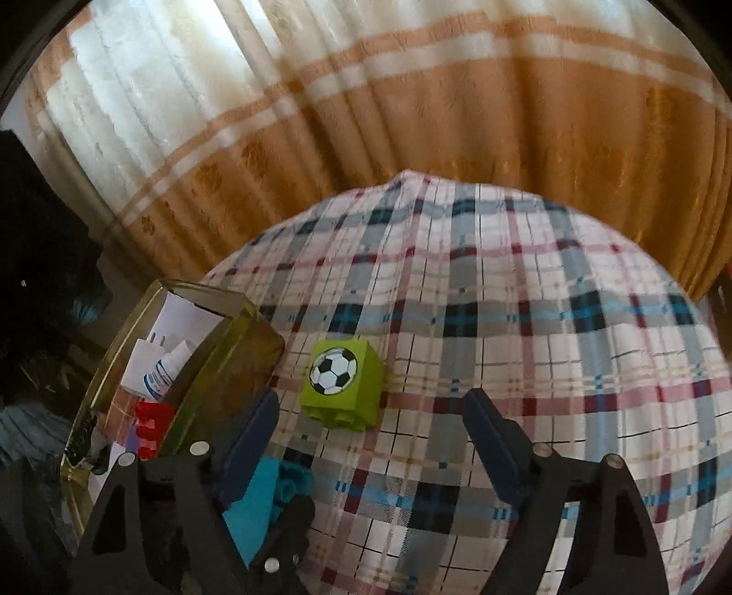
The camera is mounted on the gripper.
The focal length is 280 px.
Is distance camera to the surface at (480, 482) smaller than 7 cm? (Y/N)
N
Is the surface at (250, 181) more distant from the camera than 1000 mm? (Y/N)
N
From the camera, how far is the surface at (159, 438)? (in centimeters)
14.1
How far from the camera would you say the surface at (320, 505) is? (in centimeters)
12.5
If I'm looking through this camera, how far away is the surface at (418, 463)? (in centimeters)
12.4
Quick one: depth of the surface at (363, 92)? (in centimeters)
30.9
